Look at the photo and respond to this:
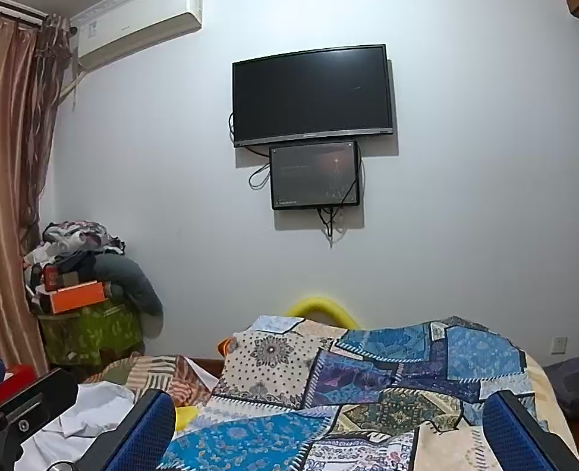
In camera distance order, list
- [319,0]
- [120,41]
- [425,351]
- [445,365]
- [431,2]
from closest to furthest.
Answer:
[445,365] < [425,351] < [431,2] < [319,0] < [120,41]

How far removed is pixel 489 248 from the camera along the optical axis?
59.23 inches

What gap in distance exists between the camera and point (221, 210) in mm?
1811

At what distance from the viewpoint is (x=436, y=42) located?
149.5 cm

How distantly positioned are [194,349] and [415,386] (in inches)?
59.00

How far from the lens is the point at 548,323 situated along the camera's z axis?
144.5 centimetres

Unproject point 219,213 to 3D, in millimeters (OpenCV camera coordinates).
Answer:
(-351, -113, 1815)

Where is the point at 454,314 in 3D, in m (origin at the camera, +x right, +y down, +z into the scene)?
(0.770, 0.354, 1.568)

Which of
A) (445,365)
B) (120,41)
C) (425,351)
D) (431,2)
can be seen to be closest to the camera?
(445,365)

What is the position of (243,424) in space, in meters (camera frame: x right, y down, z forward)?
(-0.086, 0.323, 0.574)

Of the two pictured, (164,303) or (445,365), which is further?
(164,303)

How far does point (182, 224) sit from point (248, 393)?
4.111 ft

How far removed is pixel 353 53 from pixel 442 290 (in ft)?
3.846

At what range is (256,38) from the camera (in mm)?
1709

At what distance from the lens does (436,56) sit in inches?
59.12

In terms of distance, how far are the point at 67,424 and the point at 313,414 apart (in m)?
0.651

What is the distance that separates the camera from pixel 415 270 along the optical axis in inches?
63.02

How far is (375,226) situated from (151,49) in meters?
1.637

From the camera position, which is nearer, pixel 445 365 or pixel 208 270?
pixel 445 365

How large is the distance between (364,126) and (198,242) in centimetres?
98.7

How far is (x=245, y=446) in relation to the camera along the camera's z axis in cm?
50.6

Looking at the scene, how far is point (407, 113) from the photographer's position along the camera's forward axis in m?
1.559
